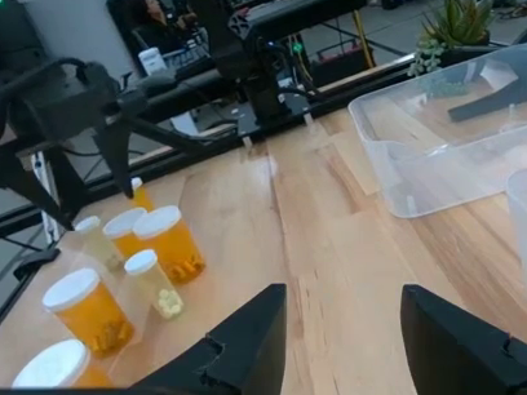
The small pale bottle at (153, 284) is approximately 2.8 centimeters in width.
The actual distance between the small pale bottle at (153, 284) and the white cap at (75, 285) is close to 5.9 centimeters.
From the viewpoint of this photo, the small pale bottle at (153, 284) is 34.9 centimeters away.
